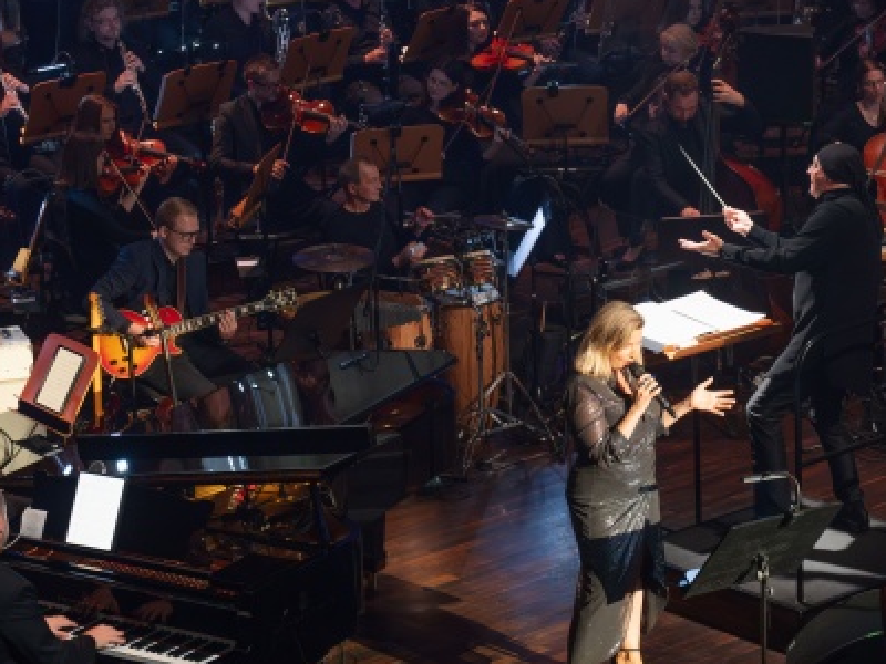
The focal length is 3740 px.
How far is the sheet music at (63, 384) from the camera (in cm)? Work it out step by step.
Endpoints: (72, 350), (46, 409)
Real size ≈ 26.7 cm
Size in pixels = √((72 − 46)² + (409 − 350)²) = 64 px
Depth = focal length × real size / size in pixels = 3740 × 26.7 / 64 = 1560.3 cm
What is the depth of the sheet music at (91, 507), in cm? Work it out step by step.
Endpoints: (103, 474), (87, 549)
Real size ≈ 24.1 cm
Size in pixels = √((103 − 87)² + (549 − 474)²) = 77 px
Depth = focal length × real size / size in pixels = 3740 × 24.1 / 77 = 1170.6 cm
